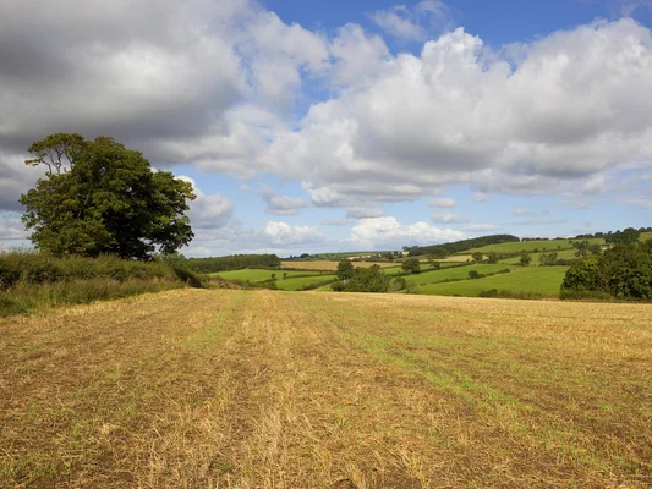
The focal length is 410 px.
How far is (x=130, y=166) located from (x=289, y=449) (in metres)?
38.7

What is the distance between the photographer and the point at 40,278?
70.4 feet

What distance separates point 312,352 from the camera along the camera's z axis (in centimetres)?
1122

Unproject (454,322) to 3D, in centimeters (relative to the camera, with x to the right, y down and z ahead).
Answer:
(617, 374, 1951)

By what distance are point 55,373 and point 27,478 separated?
469 centimetres

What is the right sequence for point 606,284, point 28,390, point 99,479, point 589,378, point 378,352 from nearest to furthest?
point 99,479 < point 28,390 < point 589,378 < point 378,352 < point 606,284

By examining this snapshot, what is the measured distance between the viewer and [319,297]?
140 ft

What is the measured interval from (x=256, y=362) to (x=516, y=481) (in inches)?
263

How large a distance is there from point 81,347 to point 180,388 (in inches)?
198

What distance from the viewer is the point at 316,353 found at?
11041 millimetres

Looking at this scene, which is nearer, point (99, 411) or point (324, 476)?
point (324, 476)

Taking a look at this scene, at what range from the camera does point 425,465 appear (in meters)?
4.65

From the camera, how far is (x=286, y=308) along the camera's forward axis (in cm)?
2549

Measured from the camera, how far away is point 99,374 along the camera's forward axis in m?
8.19

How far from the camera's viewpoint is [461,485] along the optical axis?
166 inches

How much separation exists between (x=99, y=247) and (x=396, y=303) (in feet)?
85.0

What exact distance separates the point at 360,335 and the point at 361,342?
1.61 meters

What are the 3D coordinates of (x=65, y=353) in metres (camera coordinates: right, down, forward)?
(-6.31, 2.66, 9.95)

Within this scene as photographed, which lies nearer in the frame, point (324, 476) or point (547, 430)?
point (324, 476)

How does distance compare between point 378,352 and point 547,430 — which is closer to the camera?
point 547,430

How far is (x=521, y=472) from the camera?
14.8 ft

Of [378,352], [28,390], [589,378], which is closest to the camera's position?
[28,390]

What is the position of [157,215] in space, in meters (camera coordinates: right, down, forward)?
(-17.76, -3.00, 43.13)
